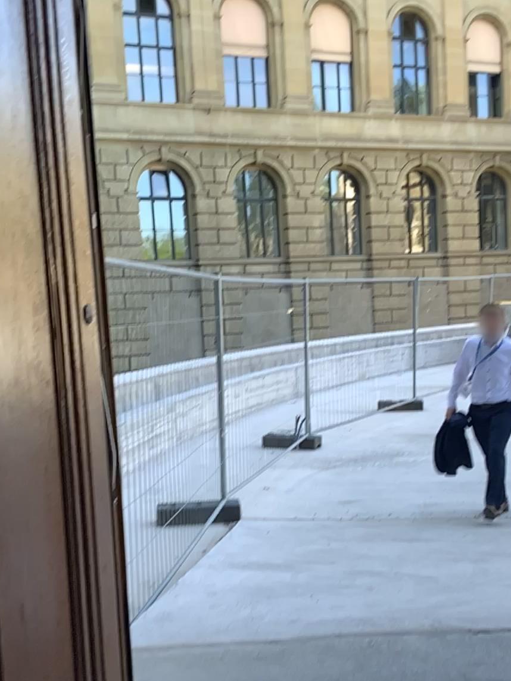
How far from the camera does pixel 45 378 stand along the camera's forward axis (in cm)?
250

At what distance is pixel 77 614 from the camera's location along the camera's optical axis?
268cm

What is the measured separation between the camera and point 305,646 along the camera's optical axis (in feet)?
12.4

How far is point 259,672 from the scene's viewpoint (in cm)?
352

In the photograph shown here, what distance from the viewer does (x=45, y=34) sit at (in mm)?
2537

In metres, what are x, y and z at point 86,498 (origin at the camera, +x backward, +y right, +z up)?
(-2.75, -0.49, -0.46)

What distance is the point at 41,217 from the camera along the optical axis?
2500mm

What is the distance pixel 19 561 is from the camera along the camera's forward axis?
7.43 ft

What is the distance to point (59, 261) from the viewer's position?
2624 millimetres

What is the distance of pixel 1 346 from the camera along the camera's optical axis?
2.23m
